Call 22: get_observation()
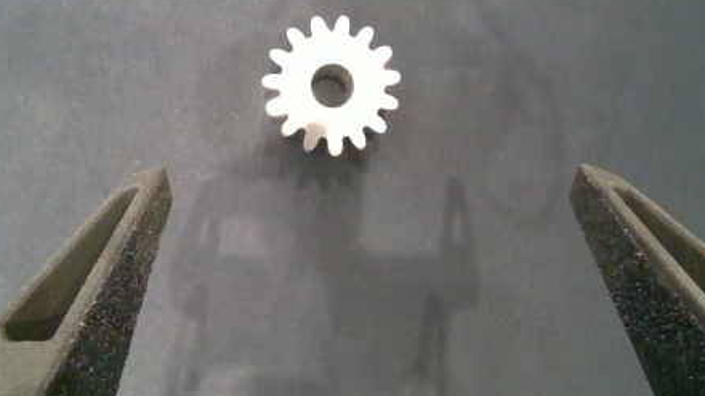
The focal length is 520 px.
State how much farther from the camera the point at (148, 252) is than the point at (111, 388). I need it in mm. 21 millimeters
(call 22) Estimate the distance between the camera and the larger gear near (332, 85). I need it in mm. 208 millimeters
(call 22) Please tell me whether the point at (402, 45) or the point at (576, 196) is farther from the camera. the point at (402, 45)
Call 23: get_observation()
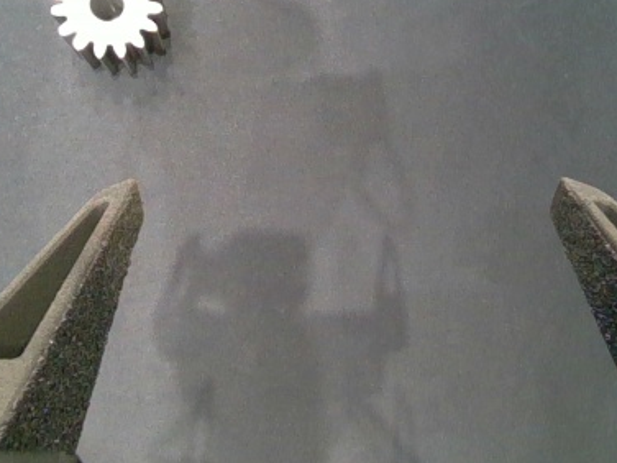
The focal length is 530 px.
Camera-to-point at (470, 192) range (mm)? 297 millimeters
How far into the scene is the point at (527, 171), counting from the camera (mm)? 302 millimeters
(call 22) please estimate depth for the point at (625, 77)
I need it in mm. 235 millimeters
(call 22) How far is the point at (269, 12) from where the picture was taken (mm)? 213 millimeters
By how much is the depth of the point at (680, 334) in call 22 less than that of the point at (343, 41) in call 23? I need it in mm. 200 millimeters
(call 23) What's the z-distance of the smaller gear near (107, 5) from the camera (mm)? 254 millimeters
